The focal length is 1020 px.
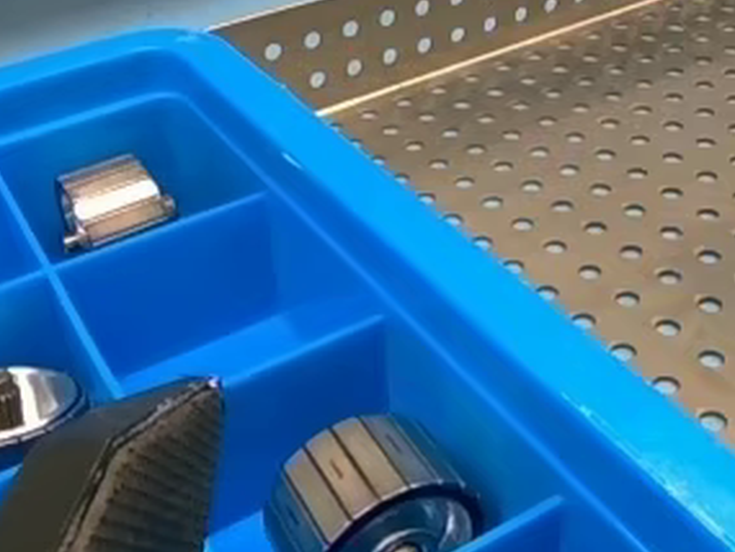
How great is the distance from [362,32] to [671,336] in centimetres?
17.0

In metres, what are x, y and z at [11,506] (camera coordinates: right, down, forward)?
(-0.026, 0.017, 0.076)

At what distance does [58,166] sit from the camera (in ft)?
0.830

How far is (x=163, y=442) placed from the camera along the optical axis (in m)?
0.090

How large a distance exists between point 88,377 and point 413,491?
0.073 meters

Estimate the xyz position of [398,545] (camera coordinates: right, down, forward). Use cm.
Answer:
(0.5, 4.3, 16.2)

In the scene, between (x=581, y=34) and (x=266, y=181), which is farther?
(x=581, y=34)

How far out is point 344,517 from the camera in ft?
0.514

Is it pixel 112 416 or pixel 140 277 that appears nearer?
pixel 112 416

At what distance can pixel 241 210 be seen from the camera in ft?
0.747

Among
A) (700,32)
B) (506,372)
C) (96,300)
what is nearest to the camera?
(506,372)

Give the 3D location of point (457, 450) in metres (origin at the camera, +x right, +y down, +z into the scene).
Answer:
(0.016, 0.030, 0.177)

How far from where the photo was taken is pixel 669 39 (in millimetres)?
362

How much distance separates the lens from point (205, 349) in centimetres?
23.9

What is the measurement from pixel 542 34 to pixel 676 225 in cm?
13.3

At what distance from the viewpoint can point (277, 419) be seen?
18.8 cm

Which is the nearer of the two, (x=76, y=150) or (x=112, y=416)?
(x=112, y=416)

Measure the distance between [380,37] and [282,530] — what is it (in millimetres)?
225

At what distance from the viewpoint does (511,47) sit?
1.219ft

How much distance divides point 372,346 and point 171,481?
0.102m

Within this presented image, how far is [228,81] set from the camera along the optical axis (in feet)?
0.792

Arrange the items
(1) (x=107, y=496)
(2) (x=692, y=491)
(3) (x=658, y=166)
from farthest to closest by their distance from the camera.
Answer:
1. (3) (x=658, y=166)
2. (2) (x=692, y=491)
3. (1) (x=107, y=496)

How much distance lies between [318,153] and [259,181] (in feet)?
0.084
